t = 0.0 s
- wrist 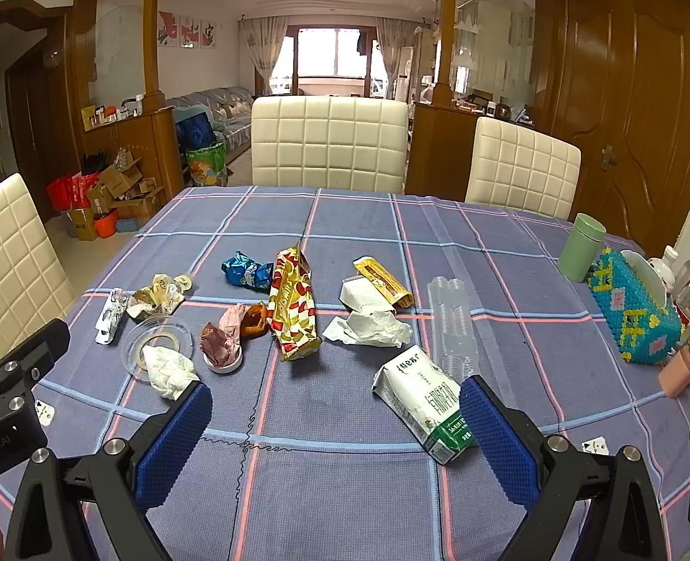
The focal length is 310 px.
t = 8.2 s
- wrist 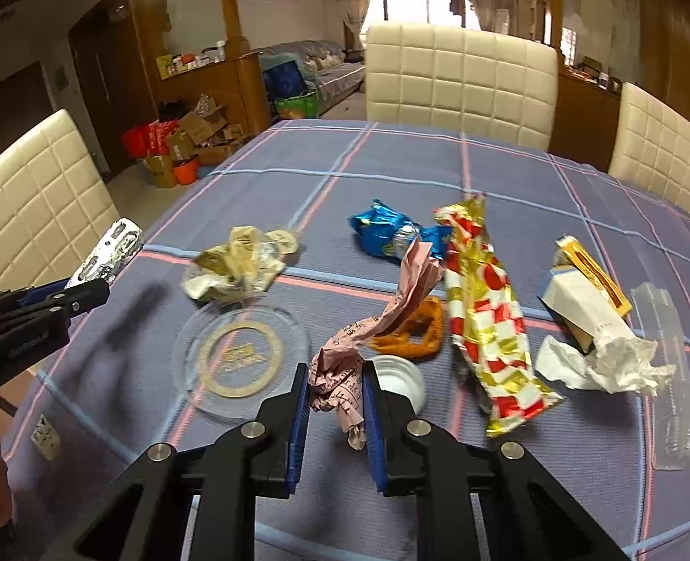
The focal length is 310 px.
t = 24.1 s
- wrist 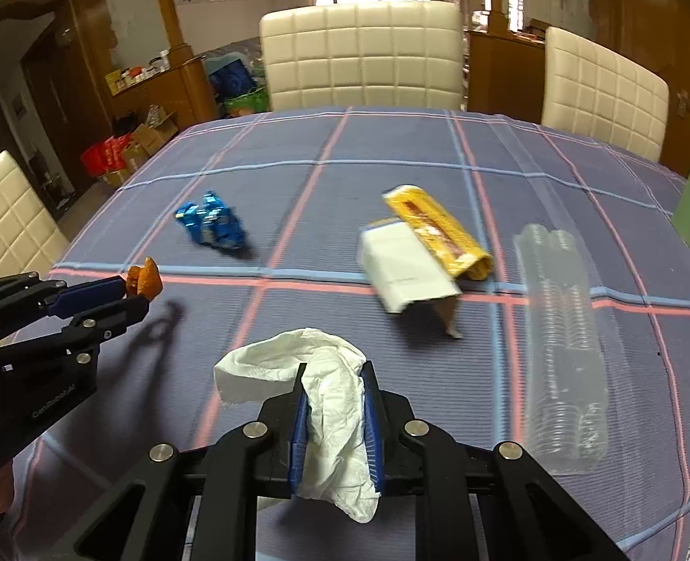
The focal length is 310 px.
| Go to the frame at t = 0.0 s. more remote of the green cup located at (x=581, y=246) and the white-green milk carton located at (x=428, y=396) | The green cup. |
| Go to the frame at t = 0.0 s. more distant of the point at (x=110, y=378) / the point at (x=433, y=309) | The point at (x=433, y=309). |
